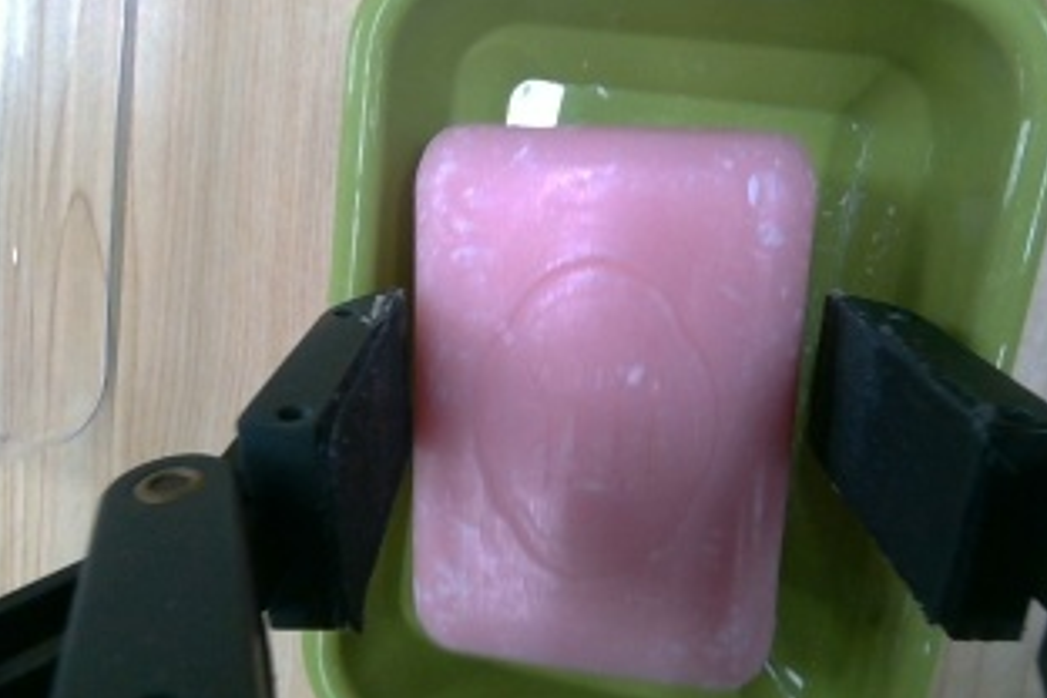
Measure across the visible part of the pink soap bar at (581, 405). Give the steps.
True size ≈ 4.2 cm
Endpoints: (418, 401), (794, 411)
Size in pixels = √((794 − 418)² + (411 − 401)²) = 376 px
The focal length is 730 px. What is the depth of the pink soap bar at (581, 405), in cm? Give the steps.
Distance = focal length × true size / size in pixels = 730 × 4.2 / 376 = 8.2 cm
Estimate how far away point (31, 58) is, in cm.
14.8
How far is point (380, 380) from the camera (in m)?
0.081
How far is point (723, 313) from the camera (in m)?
0.076
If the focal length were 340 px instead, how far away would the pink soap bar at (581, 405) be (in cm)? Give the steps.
Distance = focal length × true size / size in pixels = 340 × 4.2 / 376 = 3.8 cm
